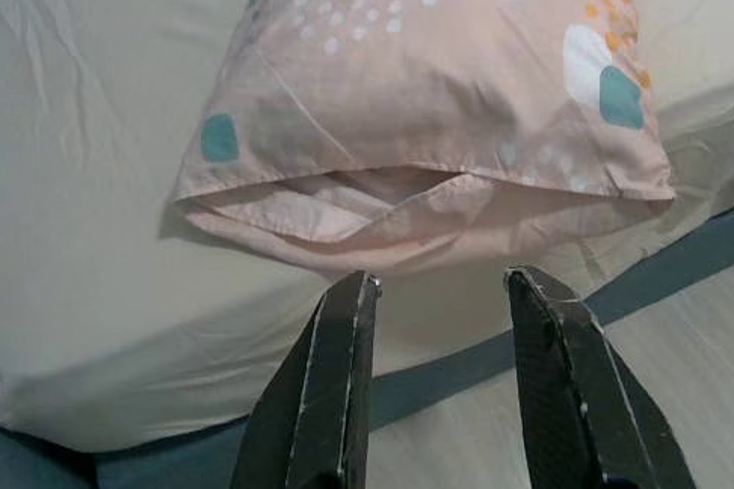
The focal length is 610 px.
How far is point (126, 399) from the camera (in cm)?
54.2
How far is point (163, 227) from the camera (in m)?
0.576
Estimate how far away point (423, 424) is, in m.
0.872
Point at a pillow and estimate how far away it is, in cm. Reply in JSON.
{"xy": [432, 89], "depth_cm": 48.5}
